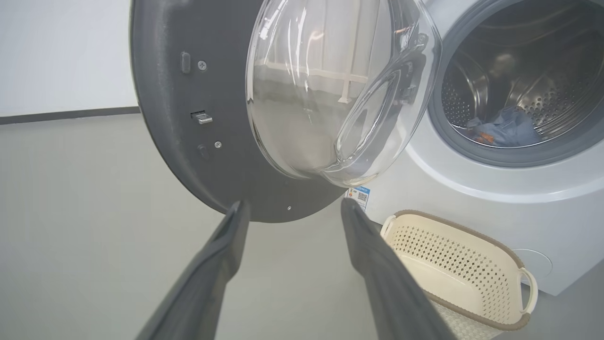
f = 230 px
- Locate an open door with one point.
- [212, 117]
